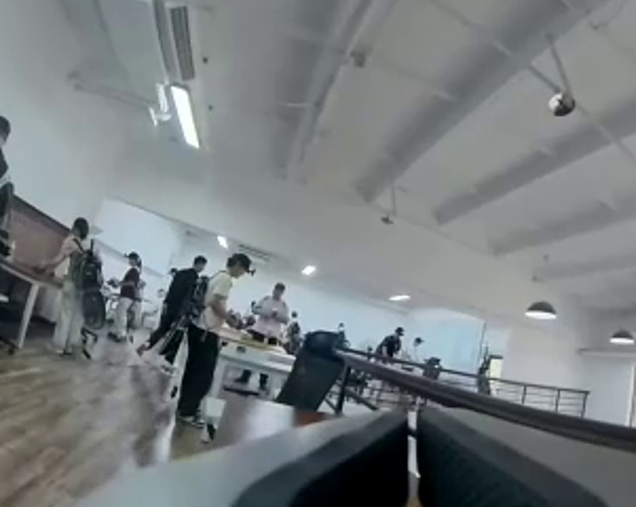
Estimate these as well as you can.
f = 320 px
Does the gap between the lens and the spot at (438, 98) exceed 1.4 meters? yes
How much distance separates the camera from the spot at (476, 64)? 2.33 meters
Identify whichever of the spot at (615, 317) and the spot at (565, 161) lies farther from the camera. the spot at (615, 317)
